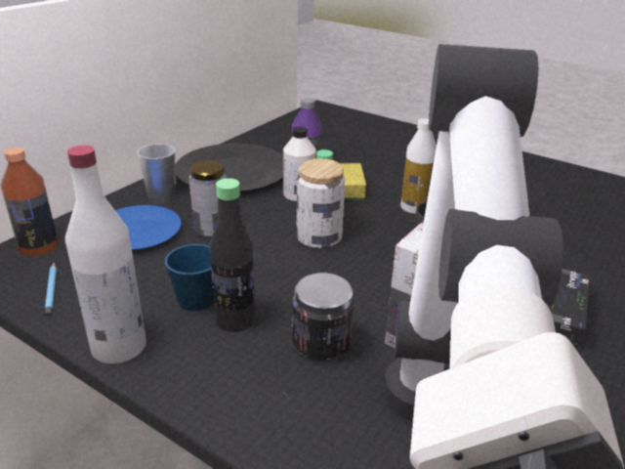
depth of the spot at pixel (24, 187)
Tell me briefly. Maybe 974mm.
What distance separates the jar at (322, 317) from the camera? Tell me briefly. Maybe 786mm.
Which one is closer up, the spot at pixel (57, 227) or the spot at pixel (398, 123)? Answer in a sentence. That would be the spot at pixel (57, 227).
From where this photo was taken, how far away is the bottle at (418, 167)? Answer in a sentence. It's roughly 1148mm from the lens.
So how far away from us is the spot at pixel (20, 15) in this picture? Tell me briefly. Roughly 1055mm.
Are the camera and the spot at pixel (119, 82) separated by more than 700mm? Answer yes or no. yes
